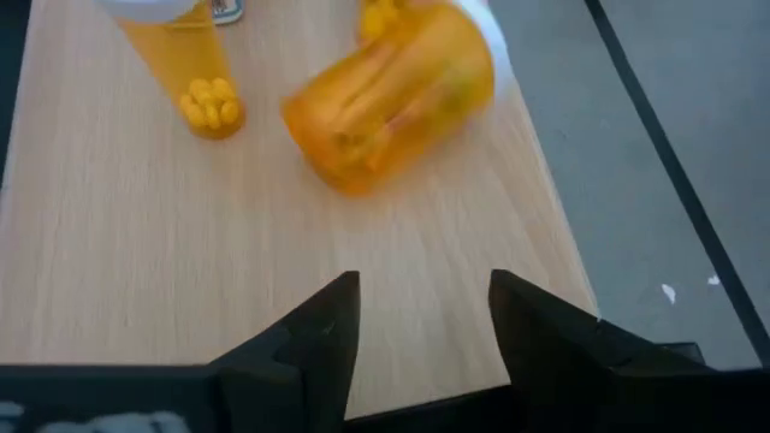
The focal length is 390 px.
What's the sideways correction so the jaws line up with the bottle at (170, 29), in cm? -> 6.6 centimetres left, more or less.
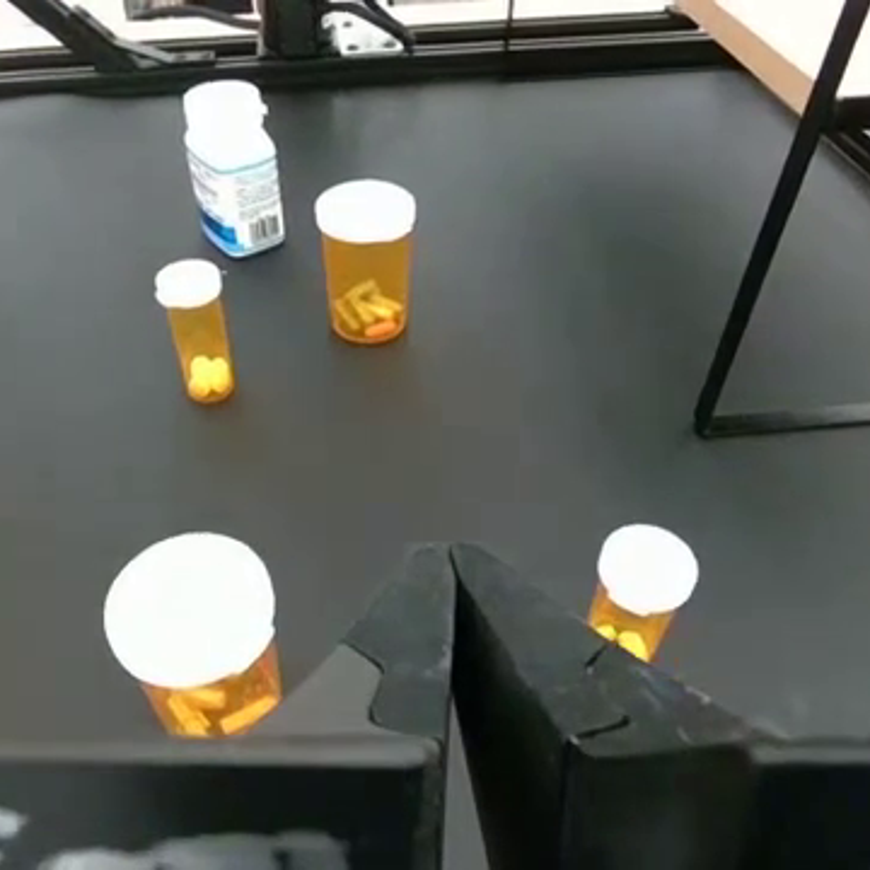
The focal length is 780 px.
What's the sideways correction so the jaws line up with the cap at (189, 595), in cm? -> 6.1 centimetres left, more or less.
